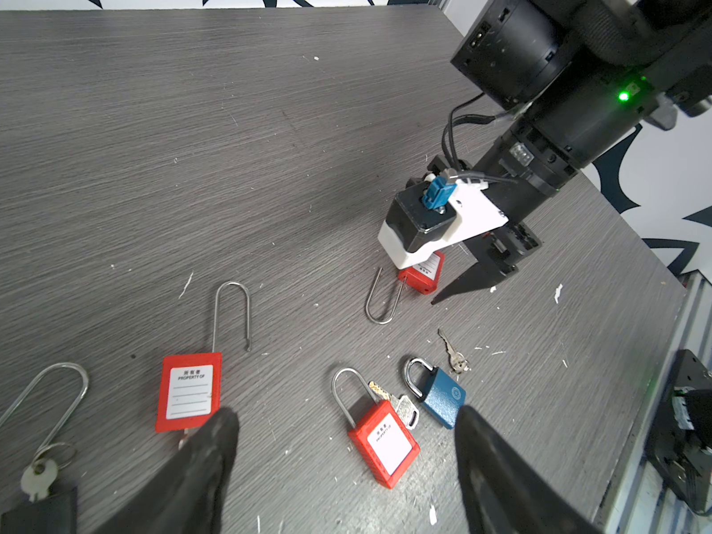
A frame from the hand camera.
depth of pixel (458, 212) = 7.5 in.
distance from camera to pixel (645, 495) = 13.5 in.
distance from camera to pixel (621, 327) = 17.4 in.
pixel (372, 432) distance from pixel (458, 212) = 6.7 in.
spatial distance pixel (621, 327) to pixel (50, 350) = 25.0 in.
depth of pixel (237, 273) = 10.6 in.
